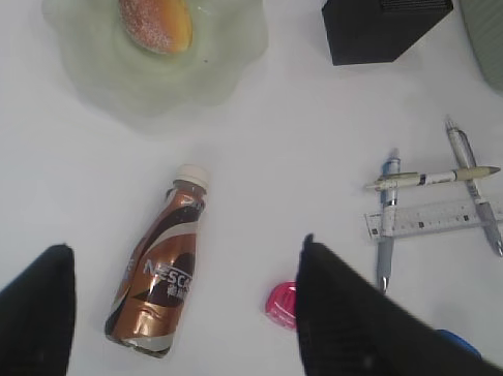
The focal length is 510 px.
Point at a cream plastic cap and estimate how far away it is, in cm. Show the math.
Location: (193, 174)
Opposite edges: (178, 169), (207, 181)
Span in pixels = sqrt((207 - 178)^2 + (181 - 169)^2) = 31 px
Actual span: about 2.9 cm
Distance from the camera = focal length * actual span / span in pixels = 510 * 2.9 / 31 = 47.7 cm
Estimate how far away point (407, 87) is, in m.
0.564
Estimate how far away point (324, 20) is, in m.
0.573
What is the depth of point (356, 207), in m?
0.516
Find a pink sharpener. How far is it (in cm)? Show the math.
Location: (280, 305)
Opposite edges: (280, 284), (280, 324)
Span in pixels = 324 - 284 = 40 px
Actual span: about 3.5 cm
Distance from the camera = focal length * actual span / span in pixels = 510 * 3.5 / 40 = 44.6 cm
